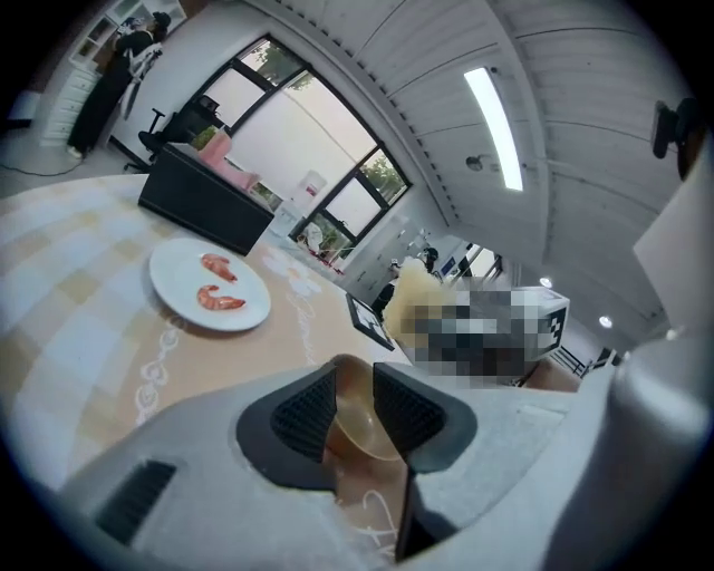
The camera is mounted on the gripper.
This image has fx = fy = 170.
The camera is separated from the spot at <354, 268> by 106.5 inches.
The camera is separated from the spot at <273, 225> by 74.5 inches.
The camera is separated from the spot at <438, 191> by 106.6 inches.
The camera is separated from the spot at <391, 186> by 108.1 inches.
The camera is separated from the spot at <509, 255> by 86.8 inches.
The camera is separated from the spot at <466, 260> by 149.8 inches.
